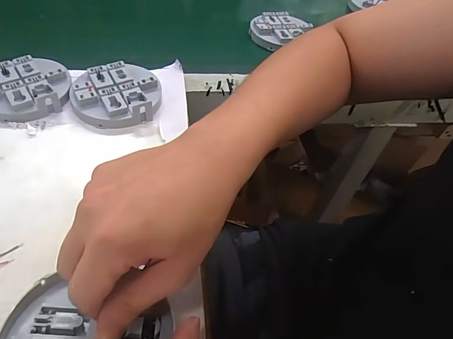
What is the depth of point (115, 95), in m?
0.386
